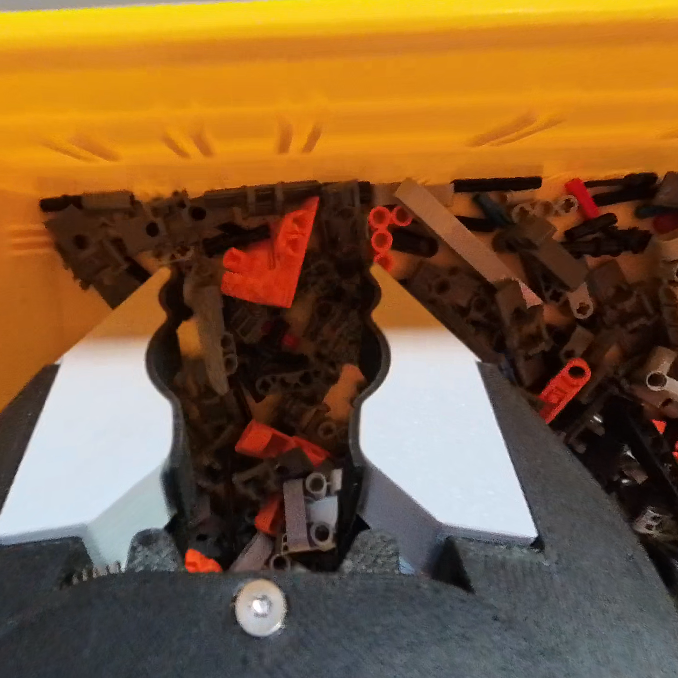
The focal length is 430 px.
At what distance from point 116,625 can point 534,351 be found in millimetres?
151

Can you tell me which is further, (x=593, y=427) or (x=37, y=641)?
(x=593, y=427)

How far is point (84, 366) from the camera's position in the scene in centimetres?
8.5

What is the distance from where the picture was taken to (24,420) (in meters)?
0.072

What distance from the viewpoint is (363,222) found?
5.78 inches

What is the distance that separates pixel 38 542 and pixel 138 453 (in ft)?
0.058

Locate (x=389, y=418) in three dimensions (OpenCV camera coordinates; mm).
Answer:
(8, 14, 83)

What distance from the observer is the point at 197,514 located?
0.531 feet

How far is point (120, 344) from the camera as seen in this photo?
9.1 cm

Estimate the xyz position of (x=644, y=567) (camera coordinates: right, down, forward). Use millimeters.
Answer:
(39, 30, 67)

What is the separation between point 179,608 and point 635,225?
0.629 feet

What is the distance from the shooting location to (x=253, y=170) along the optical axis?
0.117m

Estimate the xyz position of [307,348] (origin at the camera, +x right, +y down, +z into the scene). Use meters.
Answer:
(-0.013, 0.003, 0.160)

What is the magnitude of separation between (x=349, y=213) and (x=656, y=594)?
11.4cm

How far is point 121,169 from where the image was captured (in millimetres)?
103

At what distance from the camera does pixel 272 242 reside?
143 mm

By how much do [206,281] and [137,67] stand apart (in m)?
0.093

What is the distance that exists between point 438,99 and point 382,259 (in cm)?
8.1

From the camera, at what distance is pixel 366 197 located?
147mm
